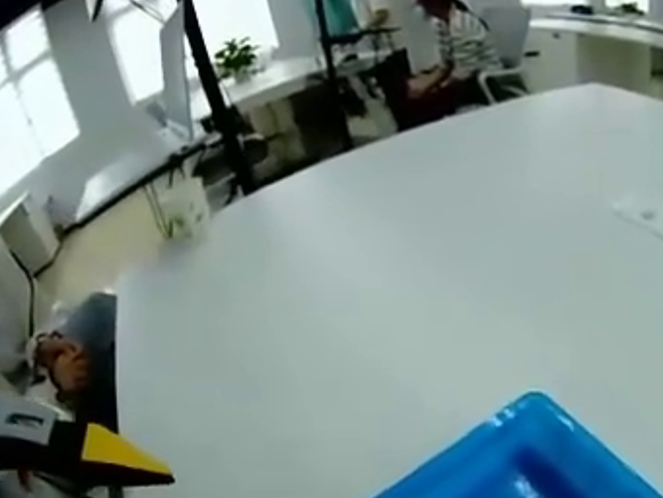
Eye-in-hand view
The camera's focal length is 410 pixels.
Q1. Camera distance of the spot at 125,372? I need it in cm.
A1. 39.6 cm.

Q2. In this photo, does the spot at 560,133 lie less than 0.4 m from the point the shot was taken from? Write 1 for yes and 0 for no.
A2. 0

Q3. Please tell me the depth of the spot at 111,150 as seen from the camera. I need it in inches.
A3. 141.4 in.

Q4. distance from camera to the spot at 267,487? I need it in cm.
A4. 24.6 cm.

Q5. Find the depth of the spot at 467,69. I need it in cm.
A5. 178.2 cm.

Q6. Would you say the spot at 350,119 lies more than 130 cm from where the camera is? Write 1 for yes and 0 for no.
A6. 1

